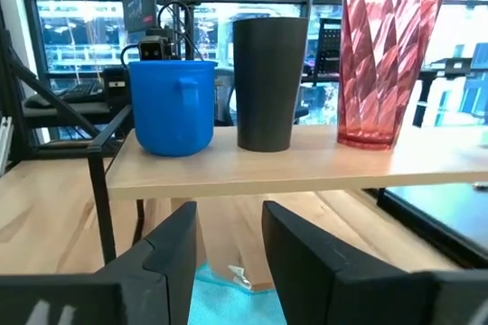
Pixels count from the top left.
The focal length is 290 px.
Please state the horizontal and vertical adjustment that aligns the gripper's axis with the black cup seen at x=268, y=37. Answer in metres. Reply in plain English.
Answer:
To line the gripper up with the black cup seen at x=268, y=37 in its own frame, it should move 0.047 m right and 0.069 m up.
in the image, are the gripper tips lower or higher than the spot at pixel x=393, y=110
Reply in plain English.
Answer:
In the image, the gripper tips appear lower than the spot at pixel x=393, y=110.
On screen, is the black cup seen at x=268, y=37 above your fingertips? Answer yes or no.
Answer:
Yes.
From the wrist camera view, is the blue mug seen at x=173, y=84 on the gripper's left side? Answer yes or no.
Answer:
yes
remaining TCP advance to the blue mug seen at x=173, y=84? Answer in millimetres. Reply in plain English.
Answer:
The approach depth from the fingertips to the blue mug seen at x=173, y=84 is about 169 mm.
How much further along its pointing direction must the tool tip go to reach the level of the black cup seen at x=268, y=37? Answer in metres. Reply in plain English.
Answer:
Projected onto the approach axis, the distance from the fingertips to the black cup seen at x=268, y=37 comes to 0.196 m.
